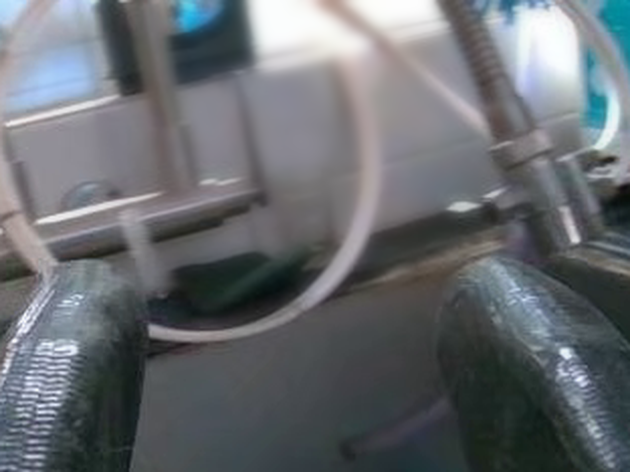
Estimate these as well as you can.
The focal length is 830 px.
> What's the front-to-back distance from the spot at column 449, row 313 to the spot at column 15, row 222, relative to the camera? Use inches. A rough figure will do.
12
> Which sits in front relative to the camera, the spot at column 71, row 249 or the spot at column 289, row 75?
spot at column 71, row 249
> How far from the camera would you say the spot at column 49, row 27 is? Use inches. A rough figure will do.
18
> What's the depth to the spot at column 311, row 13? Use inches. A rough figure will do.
21
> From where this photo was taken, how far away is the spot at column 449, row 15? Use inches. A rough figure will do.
14
